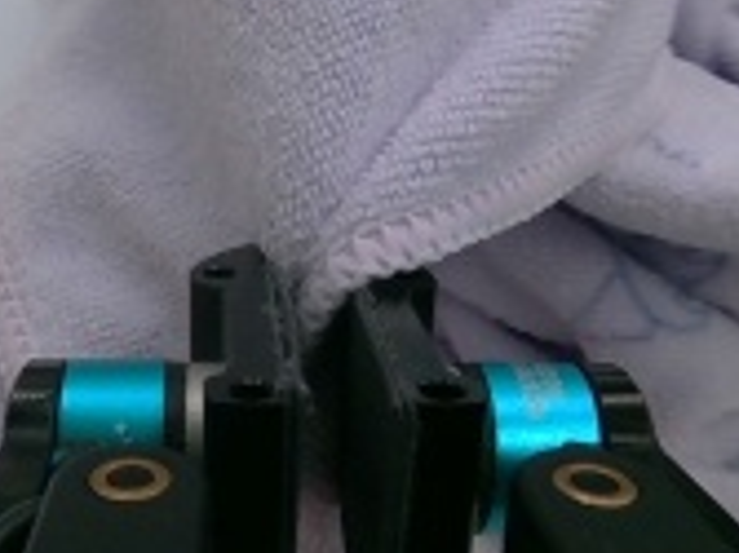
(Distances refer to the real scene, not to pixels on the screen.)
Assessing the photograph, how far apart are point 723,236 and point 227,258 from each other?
6.8cm

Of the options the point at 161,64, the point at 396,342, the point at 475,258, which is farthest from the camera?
the point at 475,258

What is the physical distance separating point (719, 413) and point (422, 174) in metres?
0.082

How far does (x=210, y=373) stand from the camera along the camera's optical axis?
0.283ft

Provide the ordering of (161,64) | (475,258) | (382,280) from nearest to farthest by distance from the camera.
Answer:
(382,280), (161,64), (475,258)

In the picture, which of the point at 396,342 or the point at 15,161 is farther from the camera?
the point at 15,161

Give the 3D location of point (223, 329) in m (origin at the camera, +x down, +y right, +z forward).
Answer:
(0.005, -0.014, 0.092)

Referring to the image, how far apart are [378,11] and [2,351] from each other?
0.073 metres

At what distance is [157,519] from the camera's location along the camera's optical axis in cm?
6.6

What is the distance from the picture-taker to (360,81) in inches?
4.88

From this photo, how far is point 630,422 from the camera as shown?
90mm

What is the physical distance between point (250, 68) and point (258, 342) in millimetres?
50

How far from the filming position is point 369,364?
9.2cm

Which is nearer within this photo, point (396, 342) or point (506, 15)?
point (396, 342)

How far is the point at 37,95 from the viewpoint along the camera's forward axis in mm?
162

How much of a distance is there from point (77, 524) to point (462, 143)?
0.072 meters

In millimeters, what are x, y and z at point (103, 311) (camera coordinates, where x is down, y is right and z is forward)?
(5, -41, 143)

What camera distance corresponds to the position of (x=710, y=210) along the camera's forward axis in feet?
0.444

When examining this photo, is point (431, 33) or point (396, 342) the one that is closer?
point (396, 342)

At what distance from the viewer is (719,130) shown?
15.4 cm

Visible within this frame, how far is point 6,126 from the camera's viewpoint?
0.535ft

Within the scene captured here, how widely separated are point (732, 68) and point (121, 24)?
125 millimetres

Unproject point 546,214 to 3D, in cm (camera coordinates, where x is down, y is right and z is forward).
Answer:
(-1.0, 2.8, 16.4)
